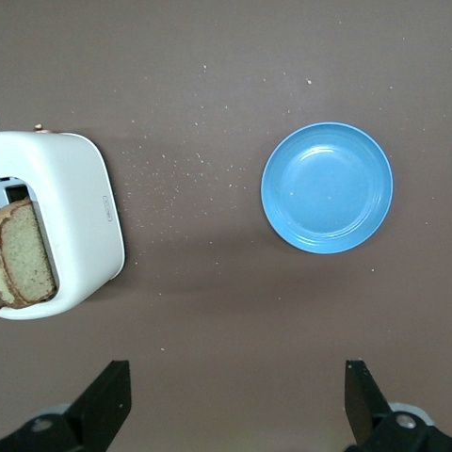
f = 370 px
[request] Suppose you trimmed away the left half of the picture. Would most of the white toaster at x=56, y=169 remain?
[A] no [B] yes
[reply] [A] no
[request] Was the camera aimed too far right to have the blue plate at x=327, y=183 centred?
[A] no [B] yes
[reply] [A] no
